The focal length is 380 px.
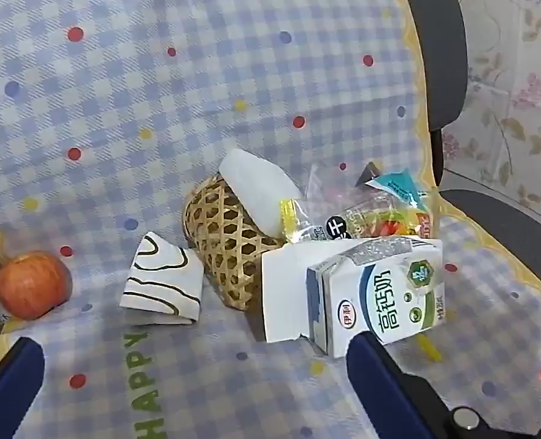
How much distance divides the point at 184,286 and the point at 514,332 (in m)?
0.333

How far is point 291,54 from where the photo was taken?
395mm

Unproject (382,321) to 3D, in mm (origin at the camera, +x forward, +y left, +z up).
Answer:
(272, -87, -75)

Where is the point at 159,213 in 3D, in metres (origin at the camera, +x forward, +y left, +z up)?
(0.390, 0.117, 0.006)

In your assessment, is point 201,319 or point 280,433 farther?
point 201,319

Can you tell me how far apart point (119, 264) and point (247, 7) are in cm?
32.1

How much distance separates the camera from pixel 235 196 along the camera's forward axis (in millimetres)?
370

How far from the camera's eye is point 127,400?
0.828 feet

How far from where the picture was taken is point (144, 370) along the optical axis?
10.88 inches

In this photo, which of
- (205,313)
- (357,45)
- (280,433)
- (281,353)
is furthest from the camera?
(357,45)

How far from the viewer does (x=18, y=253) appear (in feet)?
1.115

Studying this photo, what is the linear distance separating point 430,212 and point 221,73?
0.255 meters

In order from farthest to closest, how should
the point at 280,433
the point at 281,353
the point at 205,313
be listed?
the point at 205,313 > the point at 281,353 > the point at 280,433

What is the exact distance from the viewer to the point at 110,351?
0.293 m

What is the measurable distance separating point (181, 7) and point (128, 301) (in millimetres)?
291

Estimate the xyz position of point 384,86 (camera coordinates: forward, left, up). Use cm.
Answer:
(45.6, -15.3, 17.0)

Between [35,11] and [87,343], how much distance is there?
32.0cm

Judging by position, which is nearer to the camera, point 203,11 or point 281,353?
point 281,353

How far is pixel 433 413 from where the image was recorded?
2.89 inches

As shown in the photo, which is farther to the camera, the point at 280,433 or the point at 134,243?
the point at 134,243

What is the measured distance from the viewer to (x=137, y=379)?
0.882 ft

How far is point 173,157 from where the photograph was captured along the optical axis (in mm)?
369

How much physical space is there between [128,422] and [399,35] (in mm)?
526
